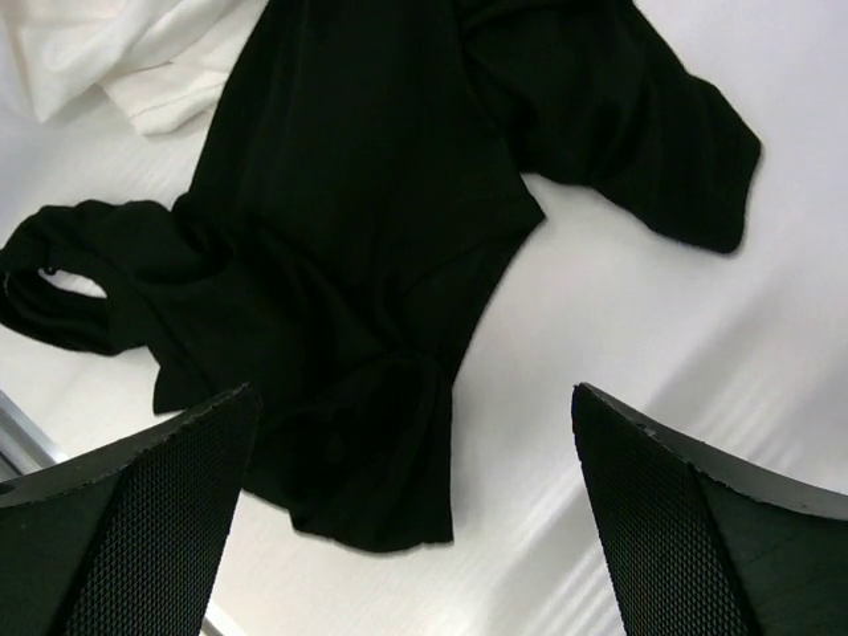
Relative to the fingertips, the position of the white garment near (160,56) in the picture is higher.
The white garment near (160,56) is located 0.241m from the end effector's fingertips.
